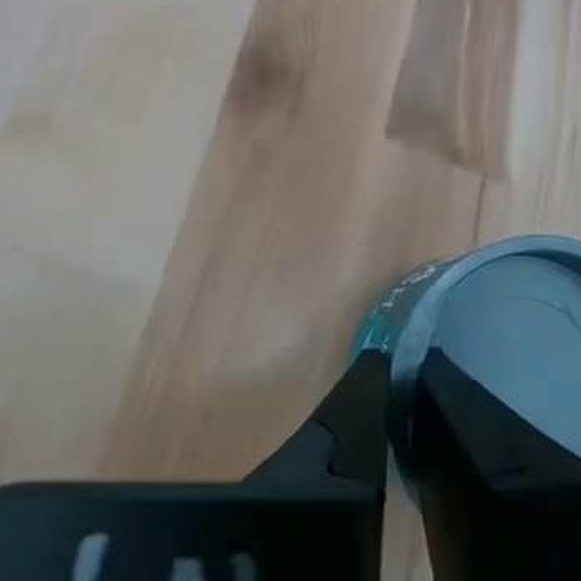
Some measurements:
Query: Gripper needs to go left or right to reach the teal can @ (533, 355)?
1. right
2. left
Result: 1
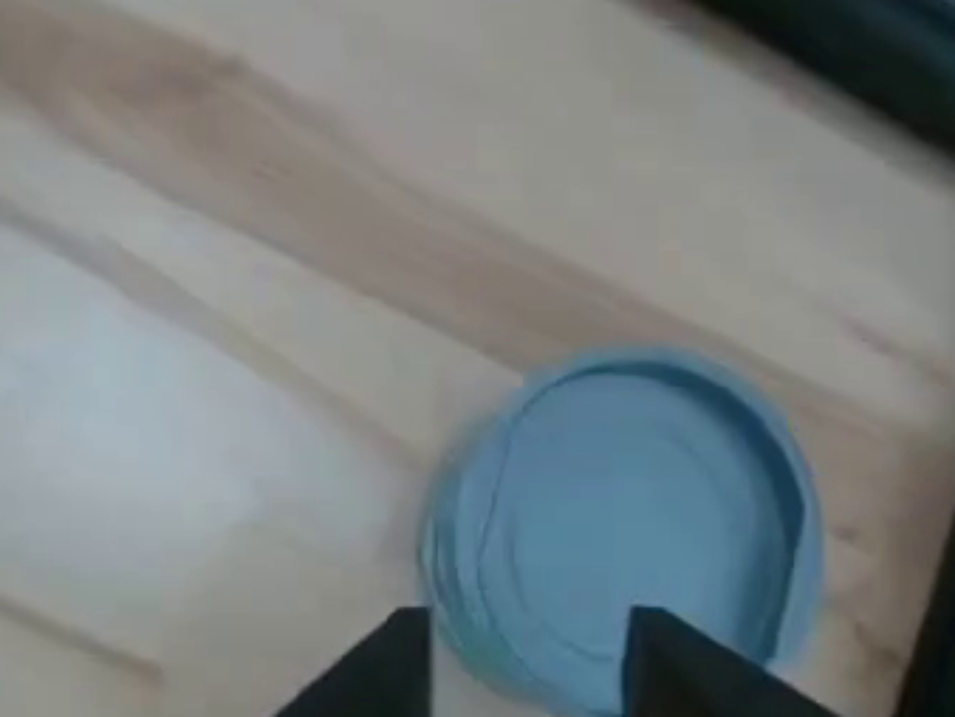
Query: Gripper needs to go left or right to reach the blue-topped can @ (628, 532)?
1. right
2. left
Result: 1
